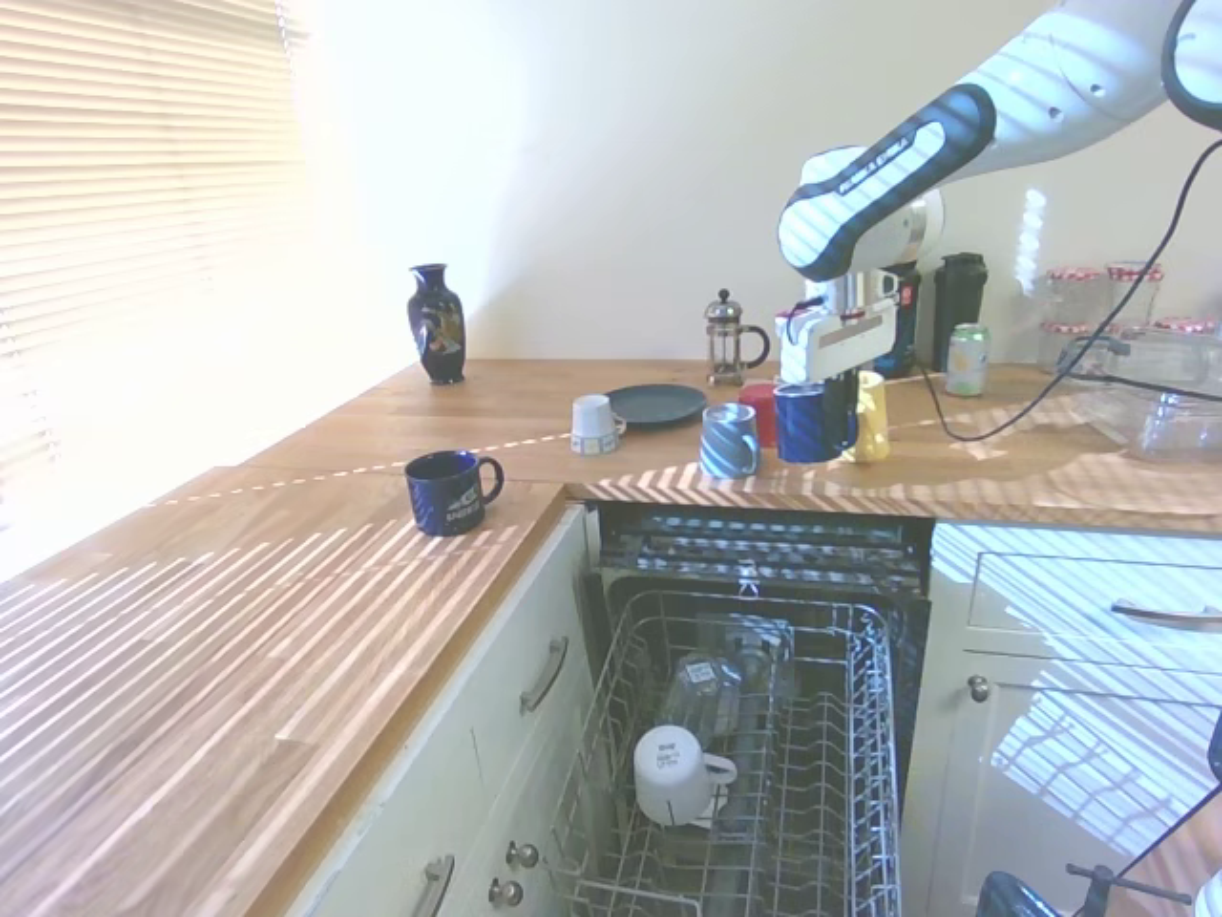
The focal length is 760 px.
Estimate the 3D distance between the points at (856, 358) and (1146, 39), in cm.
46.3
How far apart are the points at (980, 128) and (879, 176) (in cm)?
9.3
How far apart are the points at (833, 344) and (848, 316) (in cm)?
3.8
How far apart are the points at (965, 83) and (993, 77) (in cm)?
2.1
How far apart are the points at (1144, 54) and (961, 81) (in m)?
0.13
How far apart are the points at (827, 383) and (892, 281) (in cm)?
14.4
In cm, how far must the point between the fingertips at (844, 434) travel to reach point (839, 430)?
1.3
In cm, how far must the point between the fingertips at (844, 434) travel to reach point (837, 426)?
1.8
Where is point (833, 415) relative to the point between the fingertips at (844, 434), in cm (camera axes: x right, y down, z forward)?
-1.9, -2.4, -1.3
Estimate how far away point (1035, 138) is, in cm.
58.9
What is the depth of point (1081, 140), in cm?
58.7
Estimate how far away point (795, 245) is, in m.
0.77
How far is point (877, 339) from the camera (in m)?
0.96
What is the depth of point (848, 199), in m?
0.70
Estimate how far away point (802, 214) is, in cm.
75.0
